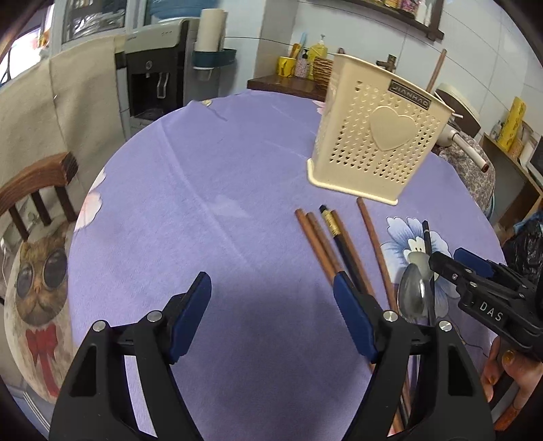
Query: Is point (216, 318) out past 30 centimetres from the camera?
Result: no
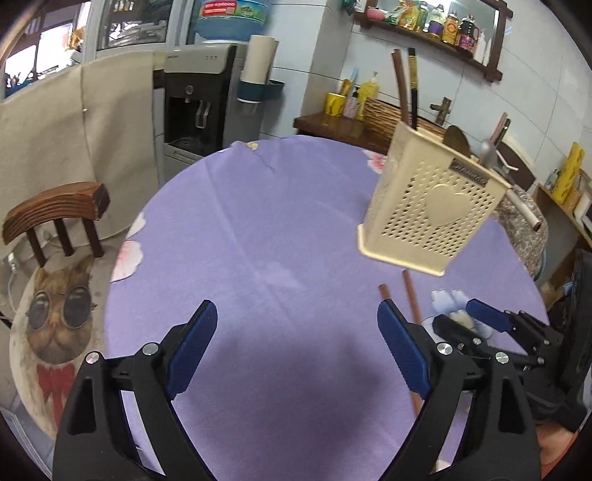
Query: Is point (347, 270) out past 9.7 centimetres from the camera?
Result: yes
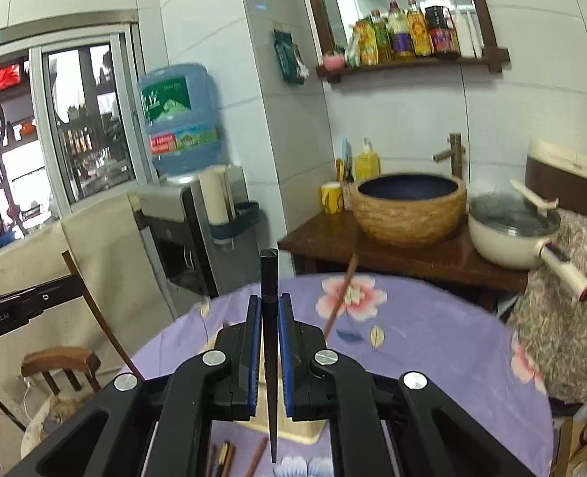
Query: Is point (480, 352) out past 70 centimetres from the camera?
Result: no
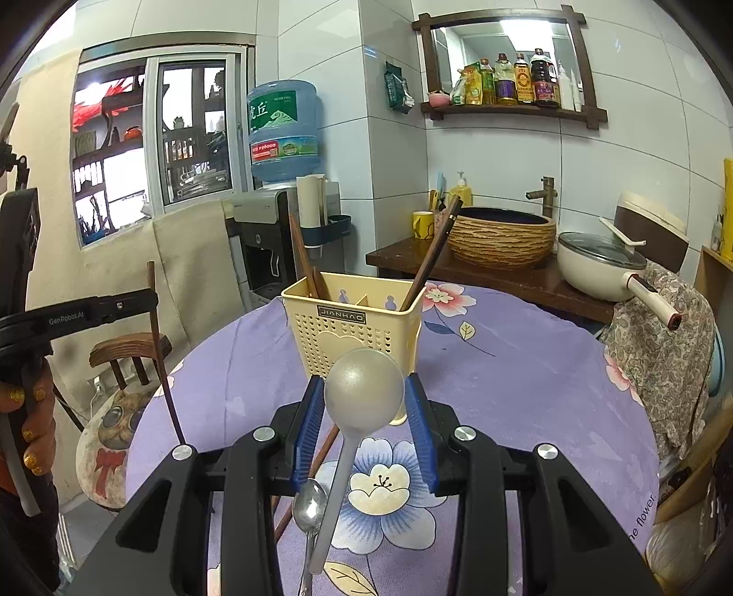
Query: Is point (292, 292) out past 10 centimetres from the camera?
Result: yes
